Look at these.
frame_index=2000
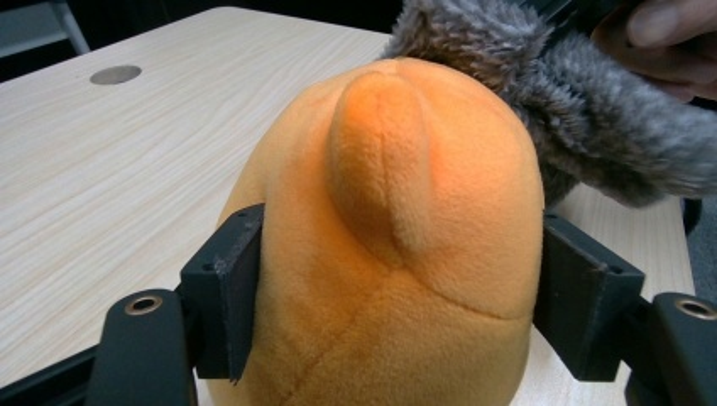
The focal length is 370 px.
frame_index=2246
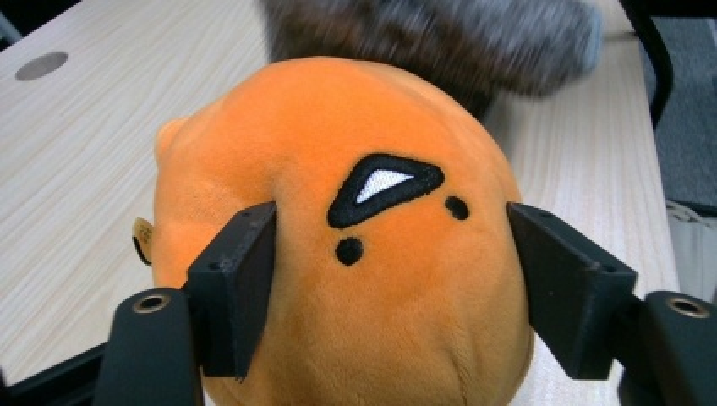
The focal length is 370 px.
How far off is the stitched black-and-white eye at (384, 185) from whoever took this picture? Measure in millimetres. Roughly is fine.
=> approximately 85mm
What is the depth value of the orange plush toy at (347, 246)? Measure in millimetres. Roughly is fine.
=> approximately 81mm
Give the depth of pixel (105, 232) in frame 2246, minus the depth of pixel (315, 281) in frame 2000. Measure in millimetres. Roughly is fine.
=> 142mm
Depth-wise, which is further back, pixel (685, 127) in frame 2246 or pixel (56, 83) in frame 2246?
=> pixel (685, 127) in frame 2246
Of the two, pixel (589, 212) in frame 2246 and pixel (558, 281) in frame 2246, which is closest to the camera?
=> pixel (558, 281) in frame 2246
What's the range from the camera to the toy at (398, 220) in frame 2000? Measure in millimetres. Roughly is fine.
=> approximately 67mm
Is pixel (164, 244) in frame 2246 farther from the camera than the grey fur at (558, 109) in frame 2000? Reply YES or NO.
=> NO
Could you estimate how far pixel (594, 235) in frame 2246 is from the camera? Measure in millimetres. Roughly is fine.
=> approximately 173mm
